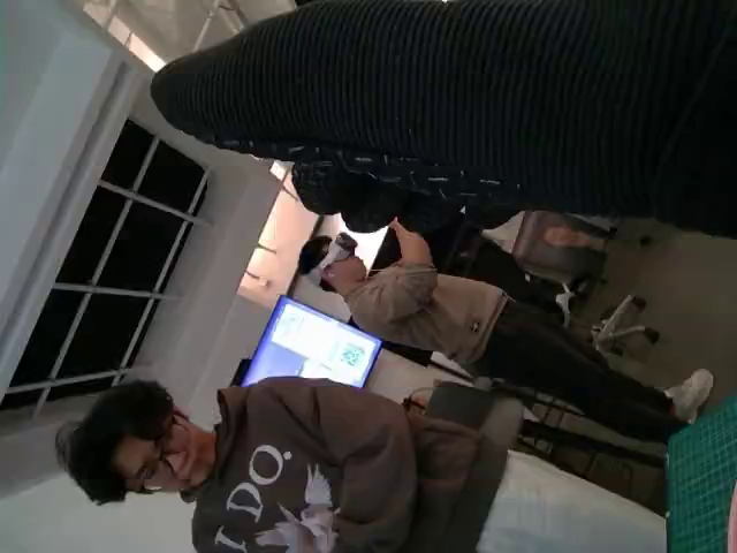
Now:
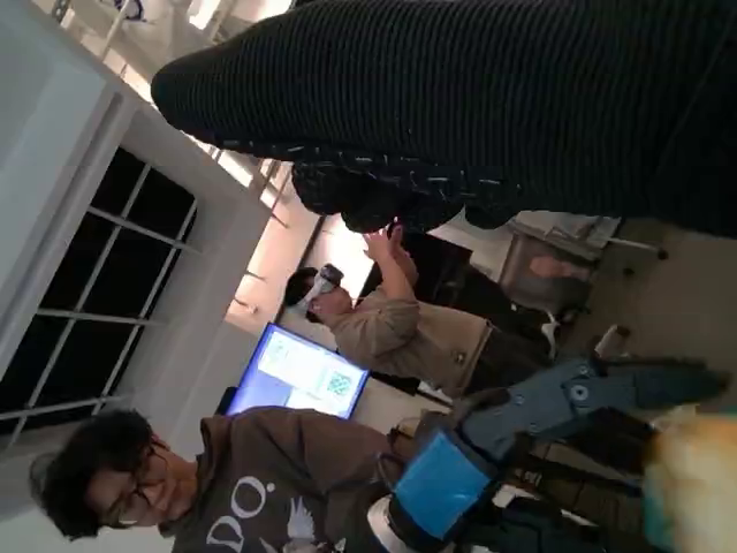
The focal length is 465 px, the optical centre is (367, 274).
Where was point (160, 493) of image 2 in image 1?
[183, 460]
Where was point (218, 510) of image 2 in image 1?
[237, 477]
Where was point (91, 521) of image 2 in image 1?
[118, 486]
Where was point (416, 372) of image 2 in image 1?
[430, 340]
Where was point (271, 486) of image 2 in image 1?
[288, 454]
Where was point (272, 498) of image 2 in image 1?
[289, 465]
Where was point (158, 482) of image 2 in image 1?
[180, 450]
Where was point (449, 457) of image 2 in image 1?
moved
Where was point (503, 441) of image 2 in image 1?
moved
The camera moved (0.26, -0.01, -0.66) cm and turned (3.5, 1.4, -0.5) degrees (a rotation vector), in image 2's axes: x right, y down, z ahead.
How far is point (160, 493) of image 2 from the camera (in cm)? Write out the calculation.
Same point in image 1: (183, 460)
Lens distortion: small
With the camera's turn undone = (183, 460) rotated by (-3.5, -1.4, 0.5) degrees = (163, 494)
Parallax in x = 163 − 160 = 3 px, too small to triangulate
Depth by eye ≈ 75.3 cm
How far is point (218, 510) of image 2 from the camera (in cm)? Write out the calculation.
Same point in image 1: (237, 477)
Lens distortion: small
With the camera's turn undone = (237, 477) rotated by (-3.5, -1.4, 0.5) degrees = (219, 512)
Parallax in y = 512 − 510 = 2 px, too small to triangulate
Depth by eye ≈ 79.6 cm
